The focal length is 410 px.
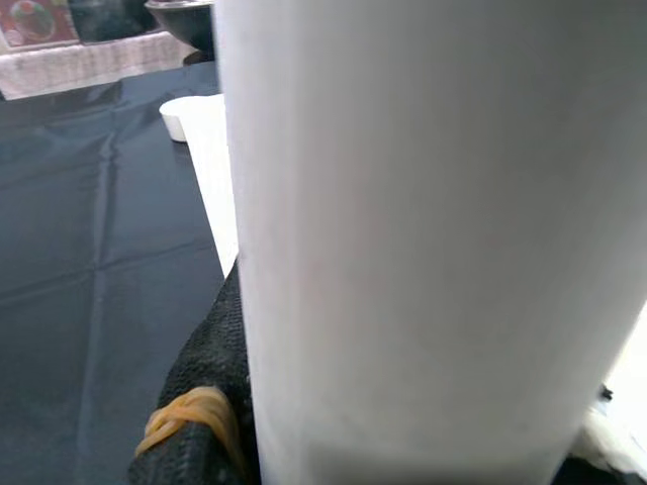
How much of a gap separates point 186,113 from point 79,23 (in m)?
0.875

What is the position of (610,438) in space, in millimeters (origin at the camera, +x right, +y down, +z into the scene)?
(46, 32, 66)

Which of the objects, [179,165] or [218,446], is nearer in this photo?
[218,446]

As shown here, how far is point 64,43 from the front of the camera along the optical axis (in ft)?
3.511

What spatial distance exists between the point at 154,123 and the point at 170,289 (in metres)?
0.338

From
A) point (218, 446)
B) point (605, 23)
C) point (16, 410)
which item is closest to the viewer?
point (605, 23)

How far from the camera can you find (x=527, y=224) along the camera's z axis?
44 millimetres

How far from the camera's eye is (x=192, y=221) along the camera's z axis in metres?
0.347

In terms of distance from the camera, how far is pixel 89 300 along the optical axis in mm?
285

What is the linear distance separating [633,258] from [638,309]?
16 millimetres

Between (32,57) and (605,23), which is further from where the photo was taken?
(32,57)

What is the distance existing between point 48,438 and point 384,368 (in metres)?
0.232

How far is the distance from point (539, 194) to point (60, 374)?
0.278 metres

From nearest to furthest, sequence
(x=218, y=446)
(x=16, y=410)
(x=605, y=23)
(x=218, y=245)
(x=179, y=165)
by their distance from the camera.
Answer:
1. (x=605, y=23)
2. (x=218, y=446)
3. (x=16, y=410)
4. (x=218, y=245)
5. (x=179, y=165)

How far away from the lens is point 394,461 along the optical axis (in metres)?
0.061

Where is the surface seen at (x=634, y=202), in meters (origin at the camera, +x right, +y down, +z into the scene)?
(0.035, -0.004, 0.047)

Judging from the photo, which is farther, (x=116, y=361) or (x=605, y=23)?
(x=116, y=361)

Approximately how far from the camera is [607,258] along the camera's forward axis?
49 millimetres

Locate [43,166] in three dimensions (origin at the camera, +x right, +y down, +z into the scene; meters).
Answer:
(-0.326, -0.083, 0.469)

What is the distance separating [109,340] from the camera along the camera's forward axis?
10.03 inches

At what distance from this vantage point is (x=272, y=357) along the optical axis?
0.062 m

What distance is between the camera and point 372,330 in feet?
0.169

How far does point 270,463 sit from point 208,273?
0.239 m
